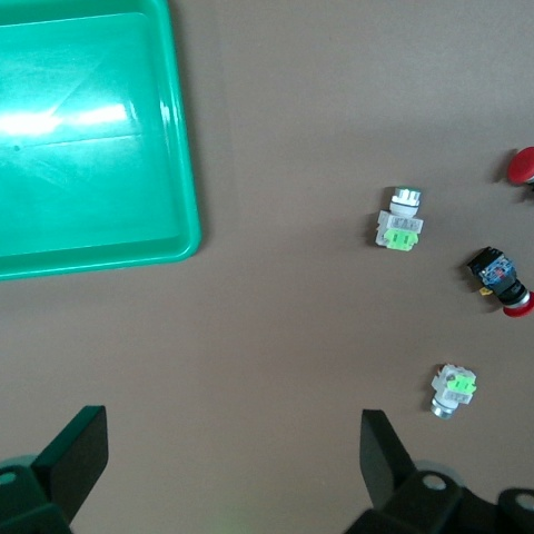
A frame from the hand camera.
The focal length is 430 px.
[INFO] the green tray at pixel [37, 244] depth along approach from the gripper tips: 29.2 cm
[INFO] jaw alignment to the green tray at pixel [37, 244]: 22.6 cm left / 6.6 cm up
